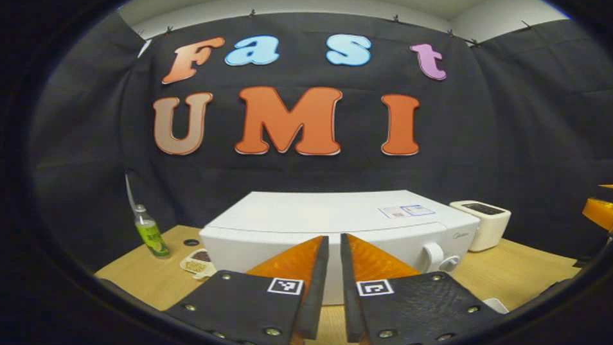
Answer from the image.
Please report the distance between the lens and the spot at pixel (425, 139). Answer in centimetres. ~77 centimetres
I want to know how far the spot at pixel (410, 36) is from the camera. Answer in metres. ~0.78 metres
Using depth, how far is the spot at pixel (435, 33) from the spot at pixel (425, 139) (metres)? ~0.81 metres
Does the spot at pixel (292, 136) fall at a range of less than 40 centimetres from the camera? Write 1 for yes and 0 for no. 0
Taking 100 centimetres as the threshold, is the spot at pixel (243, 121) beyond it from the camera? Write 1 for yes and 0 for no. 0
